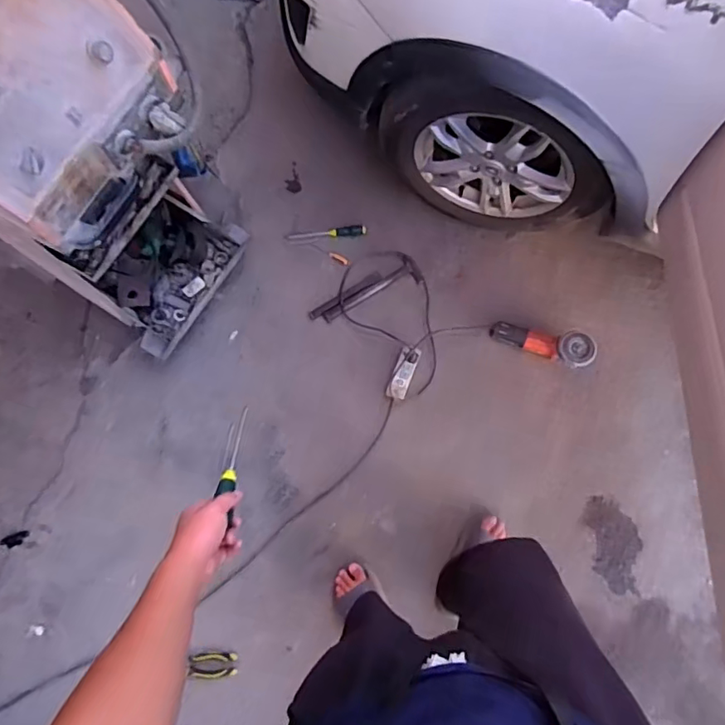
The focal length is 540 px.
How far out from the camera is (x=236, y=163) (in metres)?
1.659

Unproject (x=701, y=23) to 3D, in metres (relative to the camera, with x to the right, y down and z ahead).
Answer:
(0.520, -0.517, 0.792)

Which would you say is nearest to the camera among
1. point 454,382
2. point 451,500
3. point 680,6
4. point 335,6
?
point 680,6

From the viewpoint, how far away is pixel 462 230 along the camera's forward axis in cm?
164.6

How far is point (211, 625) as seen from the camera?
134.7 cm

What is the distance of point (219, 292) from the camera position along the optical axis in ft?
5.097

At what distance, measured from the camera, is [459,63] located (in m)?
1.020

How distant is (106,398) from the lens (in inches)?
58.86

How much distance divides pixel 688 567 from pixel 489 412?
65.1 cm

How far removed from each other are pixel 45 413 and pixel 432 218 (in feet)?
3.923

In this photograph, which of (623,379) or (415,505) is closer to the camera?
(415,505)

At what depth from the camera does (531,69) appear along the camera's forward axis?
0.987 metres

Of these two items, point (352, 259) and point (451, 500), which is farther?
point (352, 259)

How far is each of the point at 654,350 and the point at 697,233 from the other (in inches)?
21.43

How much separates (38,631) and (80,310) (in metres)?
0.831

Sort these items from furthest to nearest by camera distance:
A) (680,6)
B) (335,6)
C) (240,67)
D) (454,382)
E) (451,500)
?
(240,67) > (454,382) > (451,500) > (335,6) > (680,6)

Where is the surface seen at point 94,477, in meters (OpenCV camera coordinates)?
(-0.702, 0.306, 1.473)

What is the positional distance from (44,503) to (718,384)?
1.607 meters

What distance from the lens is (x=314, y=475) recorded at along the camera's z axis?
1.450m

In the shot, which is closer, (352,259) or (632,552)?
(632,552)

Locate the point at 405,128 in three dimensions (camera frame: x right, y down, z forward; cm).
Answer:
(10.9, -56.7, 131.6)

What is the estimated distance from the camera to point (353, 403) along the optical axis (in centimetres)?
148.9

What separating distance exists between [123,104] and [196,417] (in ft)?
2.678
